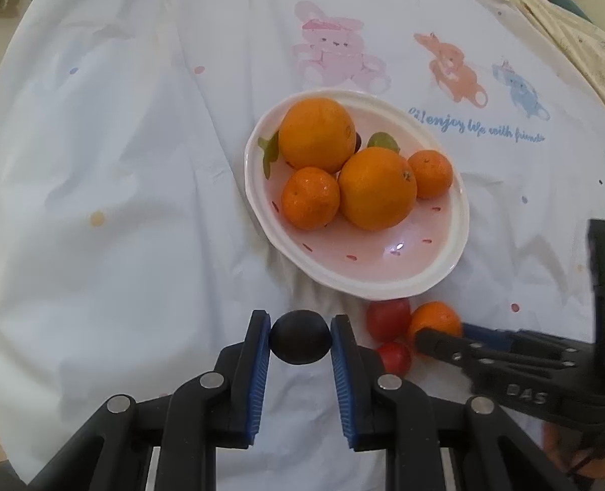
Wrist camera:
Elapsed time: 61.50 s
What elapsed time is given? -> 61.50 s
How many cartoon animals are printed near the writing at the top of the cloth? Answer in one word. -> three
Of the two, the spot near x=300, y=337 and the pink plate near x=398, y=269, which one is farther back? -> the pink plate
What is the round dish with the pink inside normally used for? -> holding or serving food
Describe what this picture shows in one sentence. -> A black gripper holds a dark round object above a pale printed cloth, near a pink and white bowl of orange fruit, while another gripper reaches in from the right beside some red and orange round items.
